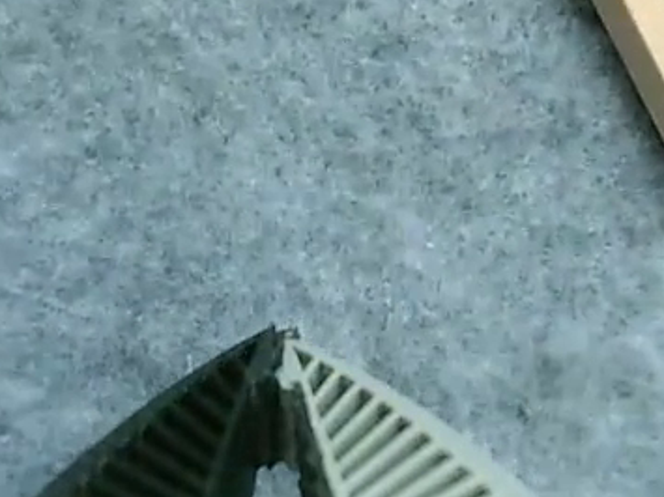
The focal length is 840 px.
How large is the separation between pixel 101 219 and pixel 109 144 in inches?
0.45

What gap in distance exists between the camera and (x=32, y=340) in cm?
12.6

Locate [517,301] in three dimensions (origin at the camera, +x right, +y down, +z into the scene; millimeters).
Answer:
(29, 8, 133)

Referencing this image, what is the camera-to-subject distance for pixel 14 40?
0.418 feet

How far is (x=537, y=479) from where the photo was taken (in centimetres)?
13.3

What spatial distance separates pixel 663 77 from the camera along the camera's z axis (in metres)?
0.129

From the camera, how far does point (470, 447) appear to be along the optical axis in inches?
3.96

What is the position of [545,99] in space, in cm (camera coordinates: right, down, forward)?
(3.4, -2.4, 13.5)

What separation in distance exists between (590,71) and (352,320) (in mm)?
55

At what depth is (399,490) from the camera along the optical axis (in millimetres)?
95

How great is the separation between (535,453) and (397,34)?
69mm

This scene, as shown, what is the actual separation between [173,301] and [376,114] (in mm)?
43

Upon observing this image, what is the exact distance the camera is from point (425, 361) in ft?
0.431

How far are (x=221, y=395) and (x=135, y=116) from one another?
0.045m

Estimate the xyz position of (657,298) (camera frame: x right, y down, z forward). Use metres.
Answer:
(0.052, 0.008, 0.136)

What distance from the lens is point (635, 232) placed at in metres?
0.136

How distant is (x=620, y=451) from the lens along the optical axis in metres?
0.134

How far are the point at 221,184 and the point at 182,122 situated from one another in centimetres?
1.1
